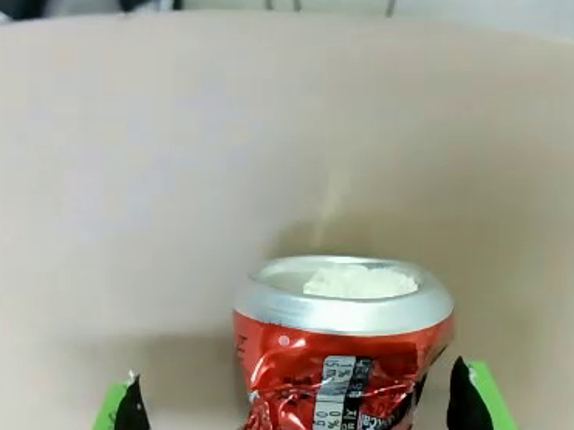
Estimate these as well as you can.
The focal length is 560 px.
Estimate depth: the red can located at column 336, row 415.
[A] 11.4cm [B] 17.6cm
A
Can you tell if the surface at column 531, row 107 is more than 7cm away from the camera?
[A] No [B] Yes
B
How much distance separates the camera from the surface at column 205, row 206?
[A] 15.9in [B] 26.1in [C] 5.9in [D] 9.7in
C
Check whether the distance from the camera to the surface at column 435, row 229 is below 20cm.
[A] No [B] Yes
B
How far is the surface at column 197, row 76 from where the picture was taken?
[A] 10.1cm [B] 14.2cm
B
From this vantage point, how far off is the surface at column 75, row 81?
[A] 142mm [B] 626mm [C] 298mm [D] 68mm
A
